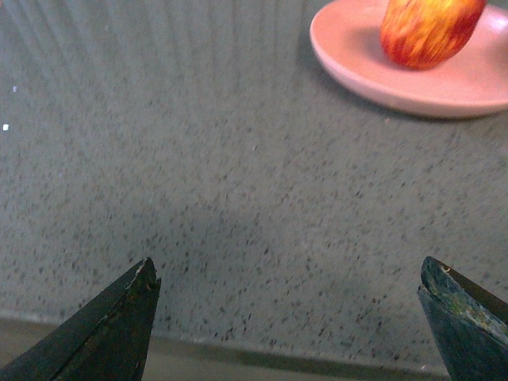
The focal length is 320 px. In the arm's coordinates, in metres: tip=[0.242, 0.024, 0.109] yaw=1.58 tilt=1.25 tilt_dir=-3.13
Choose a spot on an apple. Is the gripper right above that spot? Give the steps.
Apple: at (424, 32)
Spot straight below the gripper: (272, 326)
Offset right in the picture ≈ 0.118 m
Offset up in the picture ≈ 0.197 m
Picture right, in the arm's axes = (cos(yaw), sin(yaw)) = (cos(1.58), sin(1.58)) = (-0.009, 1.000)
Picture up, in the arm's axes = (-sin(yaw), cos(yaw)) = (-1.000, -0.009)
Move = offset right · picture right + offset up · picture up = 0.118 · (-0.009, 1.000) + 0.197 · (-1.000, -0.009) = (-0.198, 0.116) m
Goal = tip + move = (0.242, 0.024) + (-0.198, 0.116) = (0.044, 0.140) m
Length of the move = √((-0.198)² + 0.116²) = 0.229 m
Lined up (within 0.02 m)? 0.229 ≥ 0.02, so no
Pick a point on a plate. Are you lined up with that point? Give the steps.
Plate: at (468, 86)
Spot straight below the gripper: (272, 326)
Offset right in the picture ≈ 0.167 m
Offset up in the picture ≈ 0.186 m
Picture right, in the arm's axes = (cos(yaw), sin(yaw)) = (cos(1.58), sin(1.58)) = (-0.009, 1.000)
Picture up, in the arm's axes = (-sin(yaw), cos(yaw)) = (-1.000, -0.009)
Move = offset right · picture right + offset up · picture up = 0.167 · (-0.009, 1.000) + 0.186 · (-1.000, -0.009) = (-0.188, 0.165) m
Goal = tip + move = (0.242, 0.024) + (-0.188, 0.165) = (0.054, 0.189) m
Length of the move = √((-0.188)² + 0.165²) = 0.250 m
Lined up (within 0.02 m)? 0.250 ≥ 0.02, so no
